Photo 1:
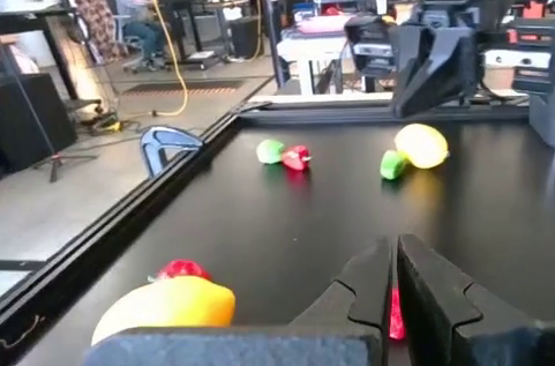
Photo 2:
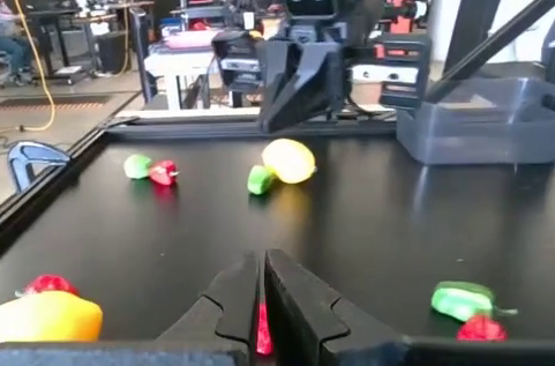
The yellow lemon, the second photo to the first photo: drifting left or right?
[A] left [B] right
B
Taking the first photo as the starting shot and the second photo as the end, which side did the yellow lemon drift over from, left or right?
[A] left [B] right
B
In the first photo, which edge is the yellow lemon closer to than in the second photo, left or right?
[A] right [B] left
A
